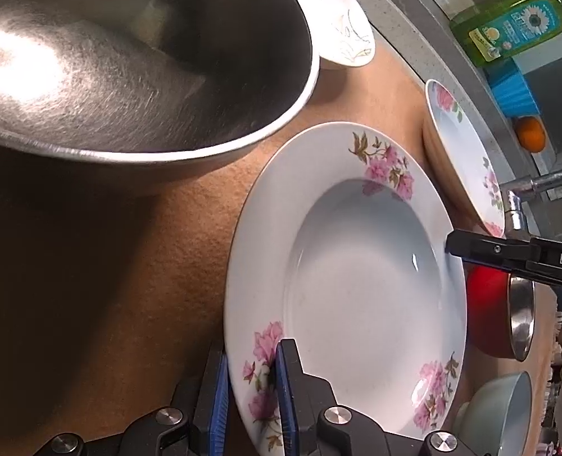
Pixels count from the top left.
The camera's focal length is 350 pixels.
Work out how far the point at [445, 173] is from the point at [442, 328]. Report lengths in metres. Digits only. 0.14
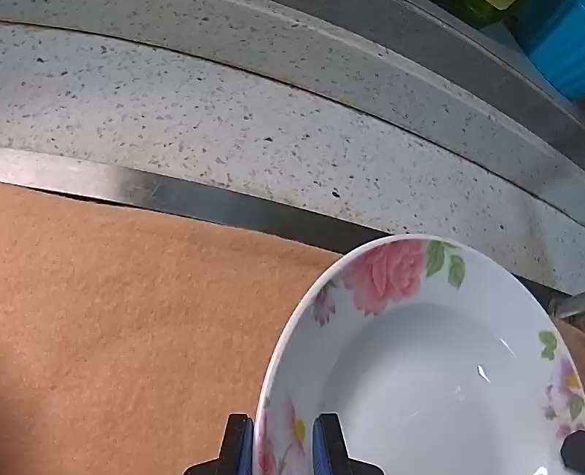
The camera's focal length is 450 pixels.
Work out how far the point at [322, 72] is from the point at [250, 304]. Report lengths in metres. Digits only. 0.17
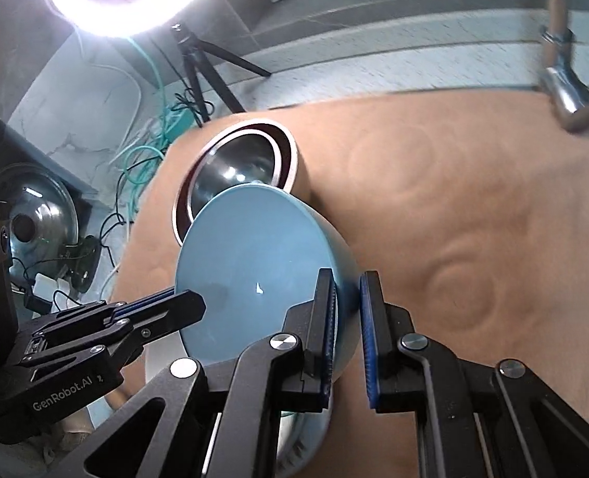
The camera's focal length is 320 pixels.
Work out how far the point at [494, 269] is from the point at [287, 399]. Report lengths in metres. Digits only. 0.20
